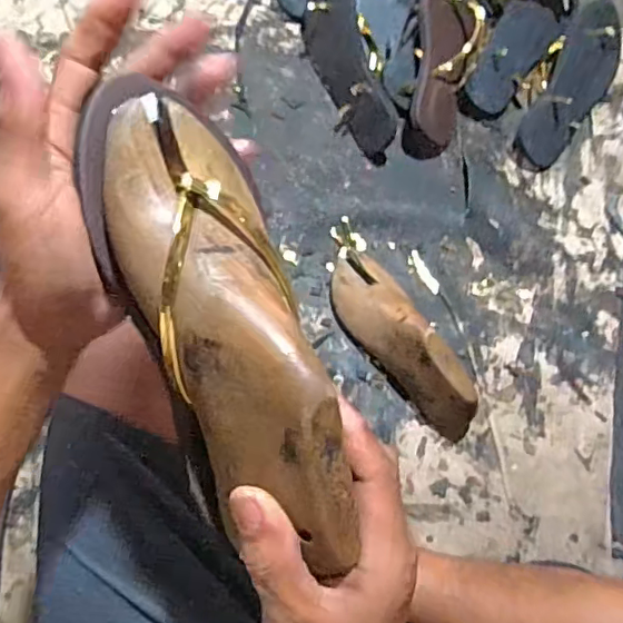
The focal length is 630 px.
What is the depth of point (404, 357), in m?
0.644
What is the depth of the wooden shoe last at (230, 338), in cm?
28.3
